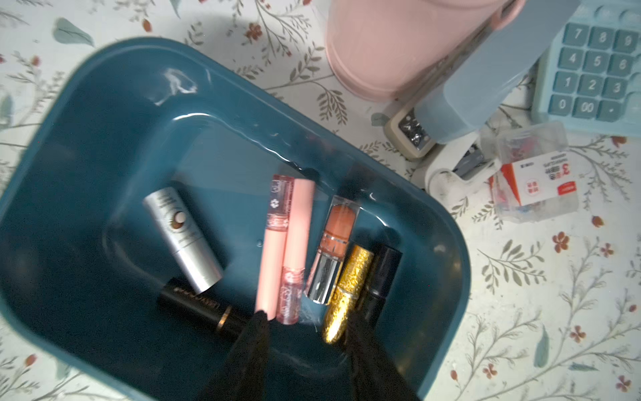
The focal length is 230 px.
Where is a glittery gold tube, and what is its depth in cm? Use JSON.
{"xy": [344, 299], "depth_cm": 17.1}
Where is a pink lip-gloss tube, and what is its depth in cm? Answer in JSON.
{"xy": [290, 294], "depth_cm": 17.0}
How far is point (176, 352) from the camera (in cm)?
14.7
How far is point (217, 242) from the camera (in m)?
0.181
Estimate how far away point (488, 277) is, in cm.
19.9
